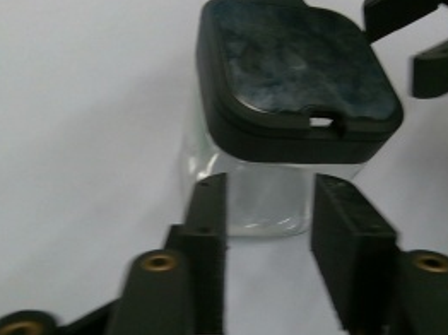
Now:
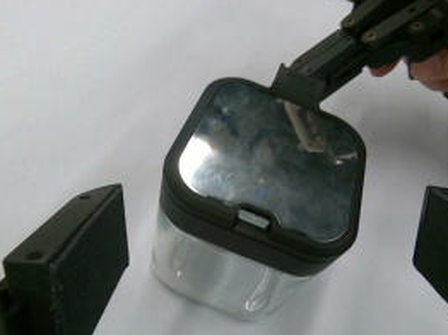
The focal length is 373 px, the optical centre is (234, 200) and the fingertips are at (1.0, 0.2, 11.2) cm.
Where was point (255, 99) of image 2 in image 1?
[253, 12]
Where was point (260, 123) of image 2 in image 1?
[272, 33]
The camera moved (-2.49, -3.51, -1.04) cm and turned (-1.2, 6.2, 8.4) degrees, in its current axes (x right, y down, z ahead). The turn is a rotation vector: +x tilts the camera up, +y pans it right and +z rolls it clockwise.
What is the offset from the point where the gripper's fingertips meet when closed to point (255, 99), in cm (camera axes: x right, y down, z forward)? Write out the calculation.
Match in image 1: (253, 12)
Lens distortion: small
With the camera's turn undone = (253, 12) rotated by (1.2, -6.2, -8.4) degrees = (184, 3)
Shift in y = 3 - 99 = -96 px
Pixels from centre = 3 - 200 = -197 px
Depth = (focal length * move down - pixels from centre * move ahead) / shift = (373 * (-3.51) - (-197) * (-1.04)) / (-96) = (-1309.23 - 204.88) / (-96) = -1514.11 / (-96) = 15.8 cm
Right of the camera = (x - centre x) * depth / focal length = (255 - 234) * 15.8 / 373 = 0.9 cm
Down from the camera = (y - centre y) * depth / focal length = (99 - 200) * 15.8 / 373 = -4.3 cm
Offset = (right, down, depth) - fingertips = (0.9, -4.3, 15.8) - (1.0, 0.2, 11.2) = (-0.1, -4.5, 4.6) cm
Would the fingertips close on that exact spot? no
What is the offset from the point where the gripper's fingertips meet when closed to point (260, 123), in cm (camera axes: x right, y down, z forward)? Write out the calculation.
Match in image 1: (272, 33)
Lens distortion: small
With the camera's turn undone = (272, 33) rotated by (1.2, -6.2, -8.4) degrees = (206, 23)
Shift in y = 23 - 123 = -100 px
Pixels from centre = 23 - 200 = -177 px
Depth = (focal length * move down - pixels from centre * move ahead) / shift = (373 * (-3.51) - (-177) * (-1.04)) / (-100) = (-1309.23 - 184.08) / (-100) = -1493.31 / (-100) = 14.9 cm
Right of the camera = (x - centre x) * depth / focal length = (260 - 234) * 14.9 / 373 = 1.0 cm
Down from the camera = (y - centre y) * depth / focal length = (123 - 200) * 14.9 / 373 = -3.1 cm
Offset = (right, down, depth) - fingertips = (1.0, -3.1, 14.9) - (1.0, 0.2, 11.2) = (0.0, -3.3, 3.7) cm
Would the fingertips close on that exact spot? no
